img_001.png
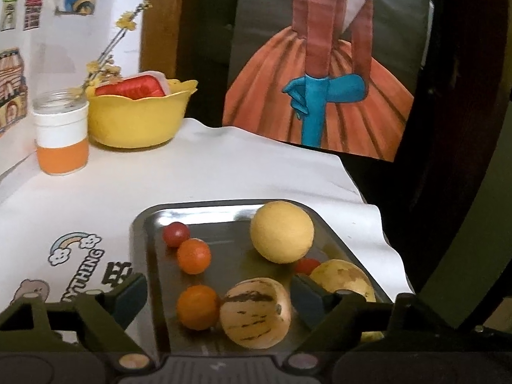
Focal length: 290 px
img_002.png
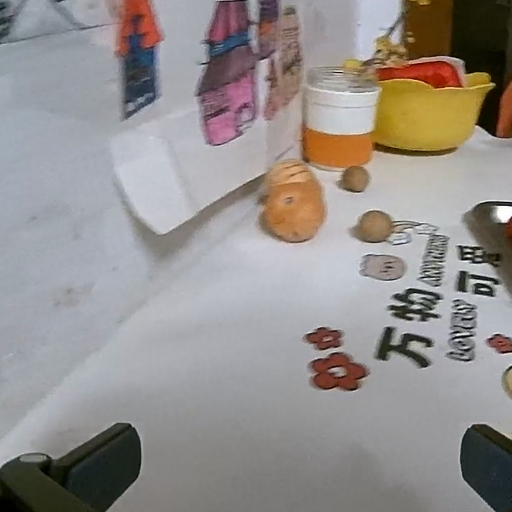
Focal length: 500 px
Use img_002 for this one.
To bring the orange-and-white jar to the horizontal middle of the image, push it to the left.
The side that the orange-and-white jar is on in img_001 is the left.
